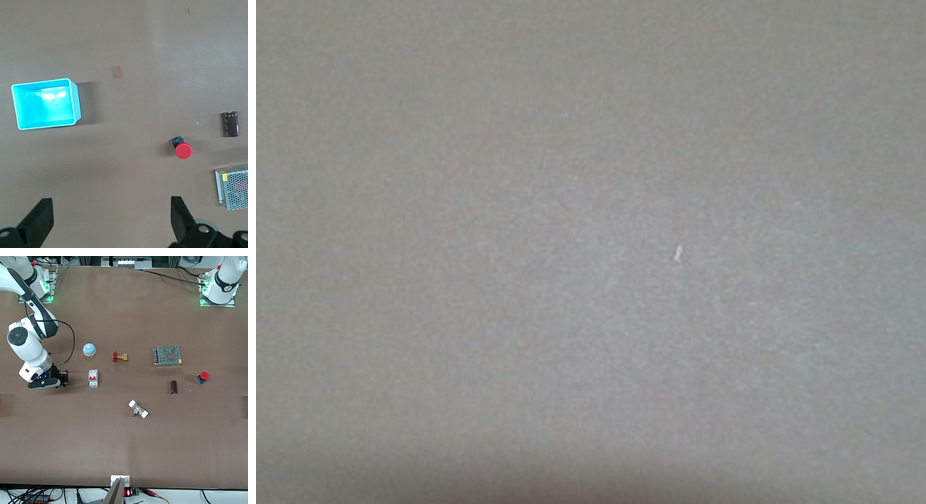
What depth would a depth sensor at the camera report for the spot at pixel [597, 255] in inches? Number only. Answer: 8.2
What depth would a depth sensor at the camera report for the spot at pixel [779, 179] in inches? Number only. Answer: 8.3
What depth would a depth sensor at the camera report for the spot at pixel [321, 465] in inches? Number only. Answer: 7.9
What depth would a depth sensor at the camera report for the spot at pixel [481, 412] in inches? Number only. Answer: 7.9
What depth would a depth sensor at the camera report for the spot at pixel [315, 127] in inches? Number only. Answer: 8.5
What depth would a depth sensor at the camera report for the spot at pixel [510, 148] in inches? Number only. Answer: 8.4
